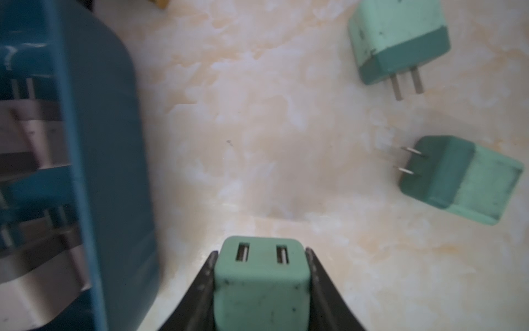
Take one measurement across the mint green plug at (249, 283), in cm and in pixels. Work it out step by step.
Real size: about 3.3 cm
Endpoints: (215, 283), (309, 284)
Size in pixels = sqrt((309 - 215)^2 + (284 - 283)^2) = 94 px
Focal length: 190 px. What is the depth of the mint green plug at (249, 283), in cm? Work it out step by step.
Depth = focal length * real size / size in pixels = 190 * 3.3 / 94 = 6.7 cm
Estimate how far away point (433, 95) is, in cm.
12.6
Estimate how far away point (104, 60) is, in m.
0.102
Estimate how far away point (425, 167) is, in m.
0.113
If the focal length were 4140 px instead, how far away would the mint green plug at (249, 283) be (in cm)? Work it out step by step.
Depth = focal length * real size / size in pixels = 4140 * 3.3 / 94 = 145.3 cm
